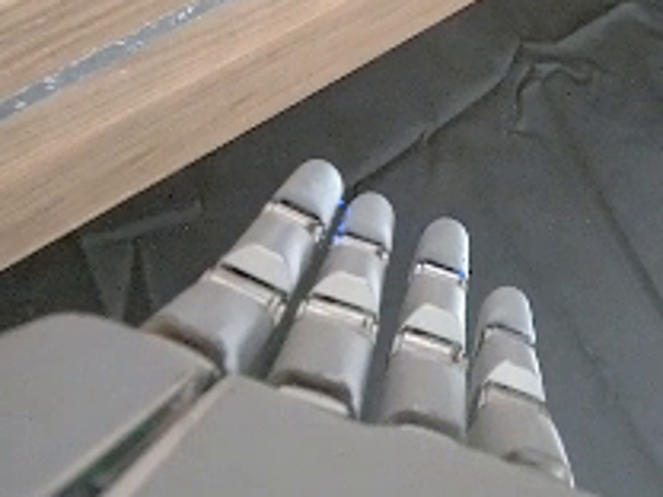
<question>what is distance of the spot at pixel <253, 195> to the camera
Answer in centimeters.</question>
<answer>about 61.3 centimeters</answer>
<question>From the camera's point of view, which is nearer: the spot at pixel <113, 93> or the spot at pixel <642, 65>?</question>
<answer>the spot at pixel <113, 93></answer>
<question>What margin of depth does the spot at pixel <454, 180> have over the spot at pixel <269, 14>? Answer in centimeters.</question>
<answer>about 20.2 centimeters</answer>
